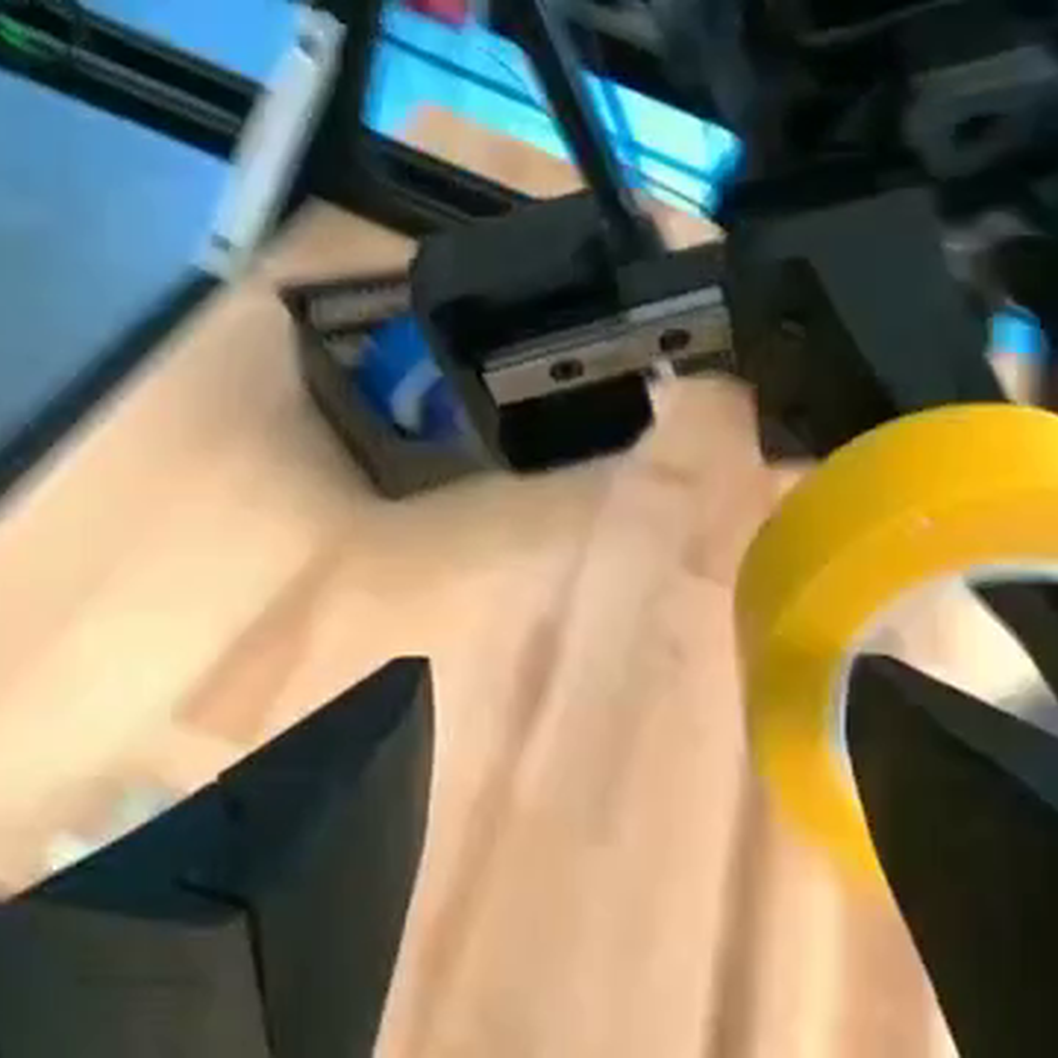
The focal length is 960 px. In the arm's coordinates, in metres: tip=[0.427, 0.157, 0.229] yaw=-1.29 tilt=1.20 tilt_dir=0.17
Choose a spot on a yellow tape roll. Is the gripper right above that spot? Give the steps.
Yellow tape roll: pixel (980, 486)
Where the gripper would land: below the picture
Offset right in the picture ≈ 0.034 m
Offset up in the picture ≈ 0.019 m
Picture right, in the arm's axes = (cos(yaw), sin(yaw)) = (cos(-1.29), sin(-1.29)) = (0.277, -0.961)
Picture up, in the arm's axes = (-sin(yaw), cos(yaw)) = (0.961, 0.277)
Move = offset right × picture right + offset up × picture up = 0.034 × (0.277, -0.961) + 0.019 × (0.961, 0.277) = (0.028, -0.027) m
Goal = tip + move = (0.427, 0.157) + (0.028, -0.027) = (0.455, 0.130) m
Length of the move = √(0.028² + (-0.027)²) = 0.039 m
Lined up (within 0.02 m)? 0.039 ≥ 0.02, so no
